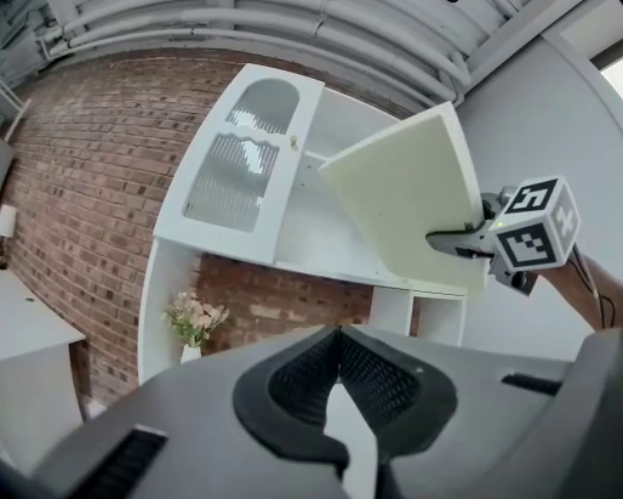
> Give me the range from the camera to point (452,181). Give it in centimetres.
16
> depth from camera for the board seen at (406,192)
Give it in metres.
0.22
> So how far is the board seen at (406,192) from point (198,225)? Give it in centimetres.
43
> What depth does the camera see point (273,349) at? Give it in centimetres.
8
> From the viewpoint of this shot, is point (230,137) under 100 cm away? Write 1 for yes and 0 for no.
1
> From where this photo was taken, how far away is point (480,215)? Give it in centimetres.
17
